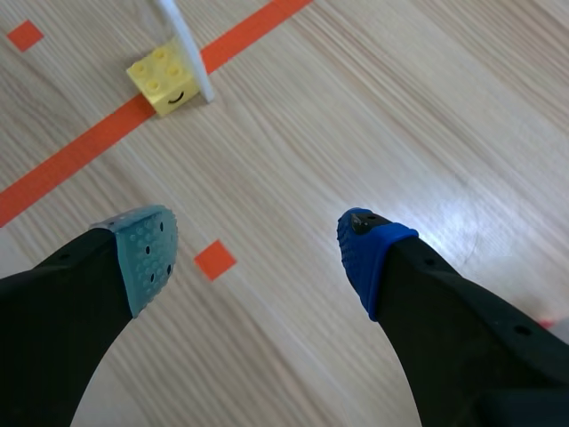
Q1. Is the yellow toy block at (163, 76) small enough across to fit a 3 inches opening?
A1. yes

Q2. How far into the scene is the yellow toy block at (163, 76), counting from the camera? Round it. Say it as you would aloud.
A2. nine inches

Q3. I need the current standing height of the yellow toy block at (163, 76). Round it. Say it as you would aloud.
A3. one inch

